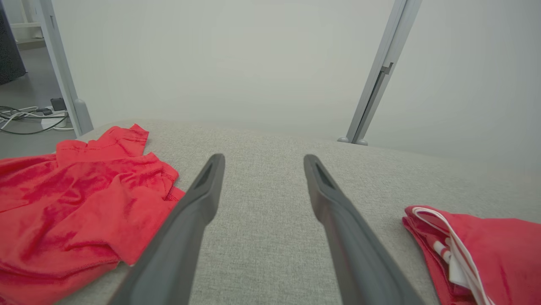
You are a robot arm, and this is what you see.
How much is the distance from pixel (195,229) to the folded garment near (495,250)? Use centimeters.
~26.9 centimeters

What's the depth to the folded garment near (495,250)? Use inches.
~7.0 inches

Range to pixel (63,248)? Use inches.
~6.1 inches

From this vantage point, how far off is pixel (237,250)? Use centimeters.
~19.4 centimeters

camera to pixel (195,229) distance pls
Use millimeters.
~71 millimeters

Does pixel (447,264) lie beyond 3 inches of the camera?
yes

